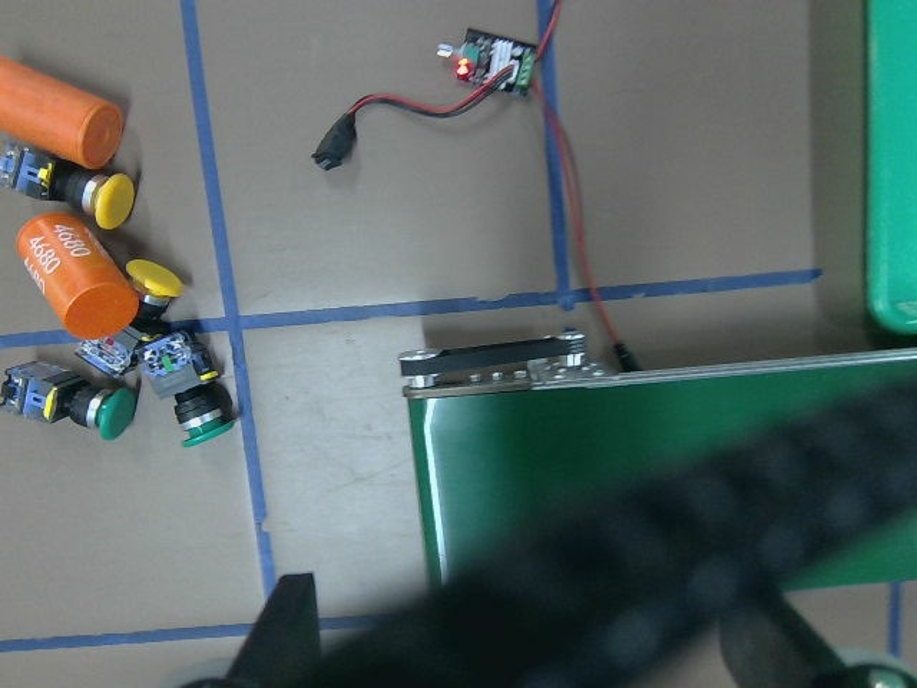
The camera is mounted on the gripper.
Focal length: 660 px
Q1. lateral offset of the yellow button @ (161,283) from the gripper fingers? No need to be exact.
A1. 22 centimetres left or so.

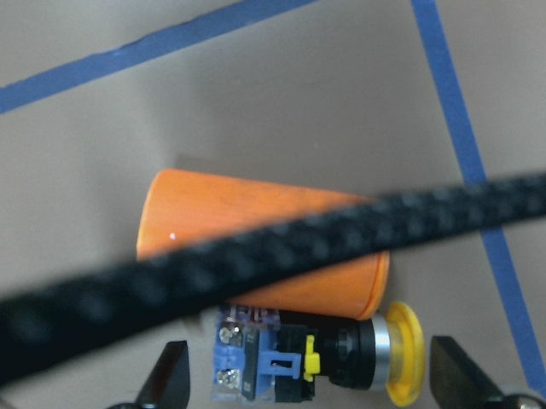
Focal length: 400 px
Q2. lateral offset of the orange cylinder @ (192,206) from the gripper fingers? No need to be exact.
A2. 4 centimetres left or so.

